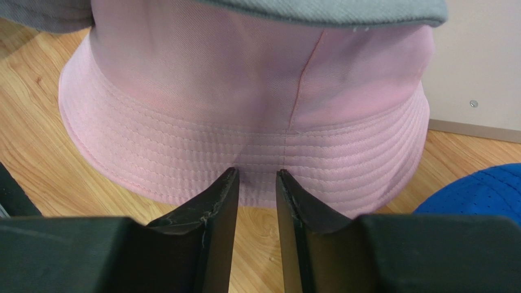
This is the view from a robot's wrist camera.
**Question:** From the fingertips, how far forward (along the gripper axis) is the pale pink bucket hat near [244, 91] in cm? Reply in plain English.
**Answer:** The along-axis distance from the fingertips to the pale pink bucket hat near [244, 91] works out to 1.4 cm.

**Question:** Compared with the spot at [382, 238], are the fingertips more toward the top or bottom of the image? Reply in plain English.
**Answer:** The fingertips are closer to the top edge than the spot at [382, 238].

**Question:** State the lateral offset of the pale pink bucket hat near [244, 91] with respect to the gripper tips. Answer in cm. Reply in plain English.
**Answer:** Measured sideways from the fingers, the position of the pale pink bucket hat near [244, 91] is 0.5 cm to the left.

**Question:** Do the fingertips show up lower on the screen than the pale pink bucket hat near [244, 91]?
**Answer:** Yes.

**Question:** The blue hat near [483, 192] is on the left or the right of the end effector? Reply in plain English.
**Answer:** The blue hat near [483, 192] lies to the gripper's right.

